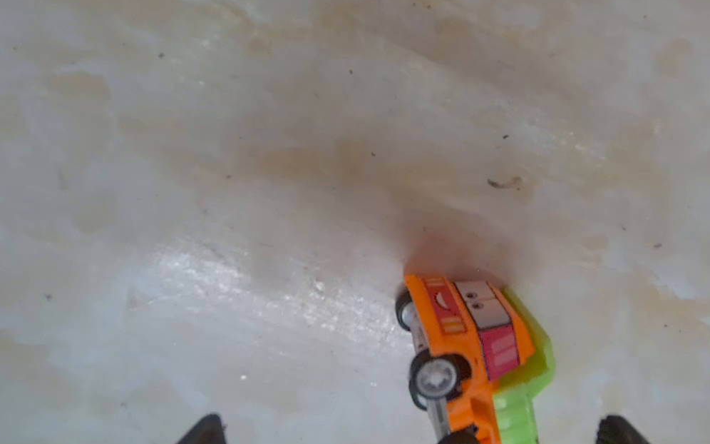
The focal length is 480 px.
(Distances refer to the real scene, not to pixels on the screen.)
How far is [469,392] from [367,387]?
0.04m

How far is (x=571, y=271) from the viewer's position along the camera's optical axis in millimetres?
131

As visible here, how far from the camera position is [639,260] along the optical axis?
0.13 metres

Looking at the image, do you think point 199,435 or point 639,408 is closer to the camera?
point 199,435

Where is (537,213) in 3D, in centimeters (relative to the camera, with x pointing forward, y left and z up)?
(12.5, -5.0, 0.2)

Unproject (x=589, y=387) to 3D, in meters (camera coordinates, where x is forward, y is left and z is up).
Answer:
(0.145, -0.072, -0.047)

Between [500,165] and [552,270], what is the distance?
3.4 cm

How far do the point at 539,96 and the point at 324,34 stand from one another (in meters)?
0.06

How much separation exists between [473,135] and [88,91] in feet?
0.30

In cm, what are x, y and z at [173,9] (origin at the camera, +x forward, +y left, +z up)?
(10.9, 4.1, 4.5)

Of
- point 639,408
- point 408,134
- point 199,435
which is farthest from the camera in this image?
point 639,408

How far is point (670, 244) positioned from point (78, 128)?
0.16 metres

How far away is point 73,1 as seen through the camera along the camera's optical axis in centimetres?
10.9

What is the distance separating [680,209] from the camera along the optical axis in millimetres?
124

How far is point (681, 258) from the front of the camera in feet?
0.42

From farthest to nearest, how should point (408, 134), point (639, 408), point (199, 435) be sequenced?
point (639, 408)
point (408, 134)
point (199, 435)

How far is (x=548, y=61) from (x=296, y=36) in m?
0.06

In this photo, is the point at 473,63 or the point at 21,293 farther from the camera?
the point at 21,293

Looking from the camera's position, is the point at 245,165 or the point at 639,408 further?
the point at 639,408

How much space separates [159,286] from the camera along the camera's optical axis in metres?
0.13

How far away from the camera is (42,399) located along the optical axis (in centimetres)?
14.6

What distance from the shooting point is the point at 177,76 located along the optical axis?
11.5 cm

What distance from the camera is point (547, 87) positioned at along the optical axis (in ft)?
0.37
